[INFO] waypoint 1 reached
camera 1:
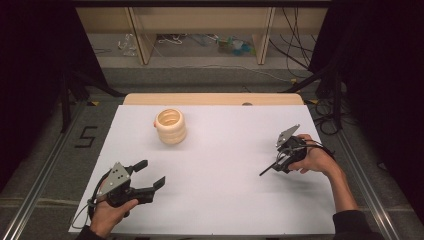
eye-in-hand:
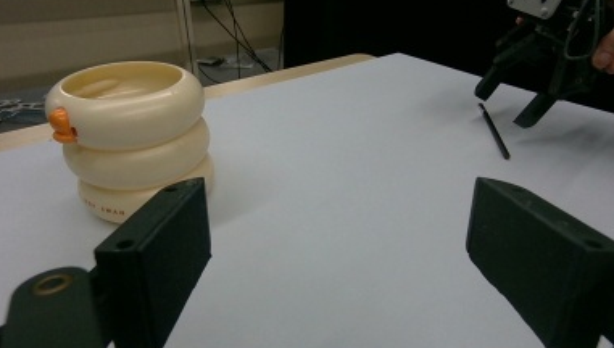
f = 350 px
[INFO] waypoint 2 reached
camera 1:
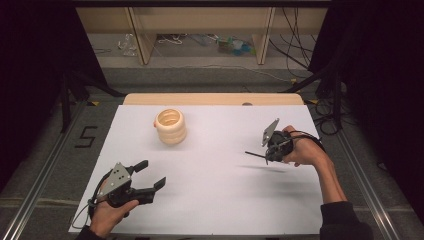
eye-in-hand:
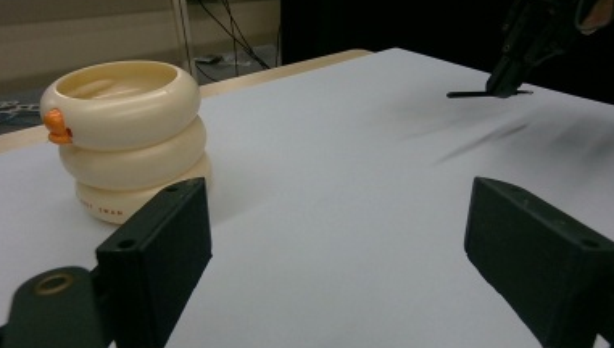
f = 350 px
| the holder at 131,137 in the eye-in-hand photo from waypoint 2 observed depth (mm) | 236 |
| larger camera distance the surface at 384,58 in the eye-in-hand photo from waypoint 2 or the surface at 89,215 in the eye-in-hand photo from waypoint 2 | surface at 384,58 in the eye-in-hand photo from waypoint 2 |
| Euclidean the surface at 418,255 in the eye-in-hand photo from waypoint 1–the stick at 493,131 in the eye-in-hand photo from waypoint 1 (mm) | 206 |
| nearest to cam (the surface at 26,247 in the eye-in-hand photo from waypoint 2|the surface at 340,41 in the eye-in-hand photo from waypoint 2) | surface at 26,247 in the eye-in-hand photo from waypoint 2 |
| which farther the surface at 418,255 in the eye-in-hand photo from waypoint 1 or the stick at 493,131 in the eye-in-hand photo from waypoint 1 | stick at 493,131 in the eye-in-hand photo from waypoint 1 |
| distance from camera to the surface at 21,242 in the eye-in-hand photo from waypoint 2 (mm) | 300 |
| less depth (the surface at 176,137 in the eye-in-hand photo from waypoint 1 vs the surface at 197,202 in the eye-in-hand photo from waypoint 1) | surface at 197,202 in the eye-in-hand photo from waypoint 1 |
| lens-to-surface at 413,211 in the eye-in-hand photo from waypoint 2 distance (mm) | 281 |
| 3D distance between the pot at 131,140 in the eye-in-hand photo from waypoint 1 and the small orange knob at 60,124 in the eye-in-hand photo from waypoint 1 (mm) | 42 |
